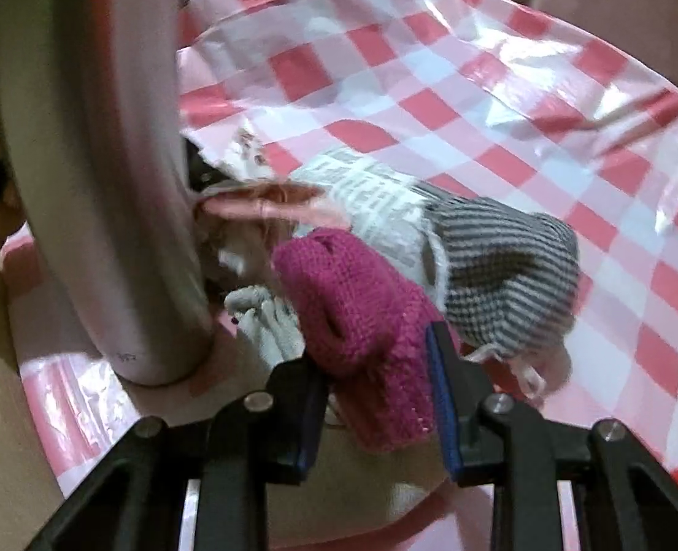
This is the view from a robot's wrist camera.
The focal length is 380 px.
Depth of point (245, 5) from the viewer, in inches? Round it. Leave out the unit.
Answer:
13
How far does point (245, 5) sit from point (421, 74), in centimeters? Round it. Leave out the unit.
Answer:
24
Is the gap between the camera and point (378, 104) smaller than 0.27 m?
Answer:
No.
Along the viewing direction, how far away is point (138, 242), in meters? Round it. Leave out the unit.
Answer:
0.11
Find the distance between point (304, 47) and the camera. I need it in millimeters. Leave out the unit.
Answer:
360
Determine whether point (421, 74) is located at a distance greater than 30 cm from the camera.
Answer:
Yes.
